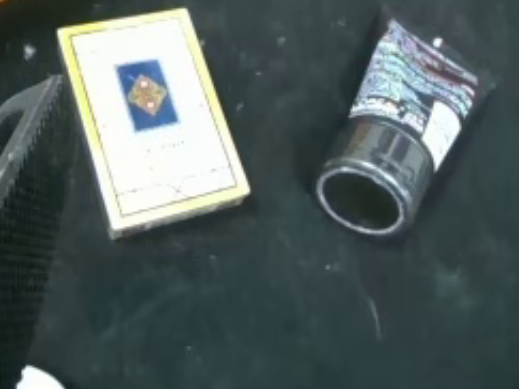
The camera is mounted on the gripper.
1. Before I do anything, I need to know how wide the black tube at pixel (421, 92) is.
Something like 1.8 in.
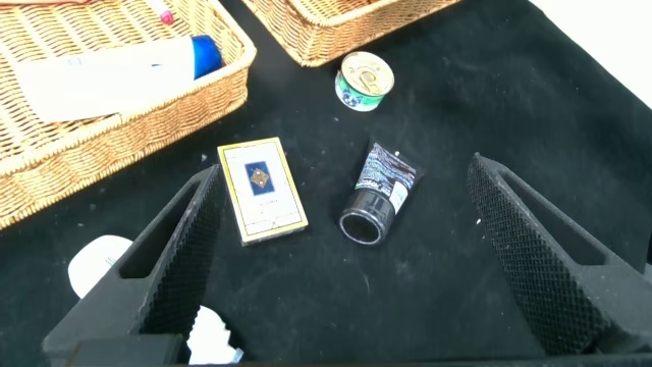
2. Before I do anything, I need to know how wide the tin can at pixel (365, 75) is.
Something like 2.3 in.
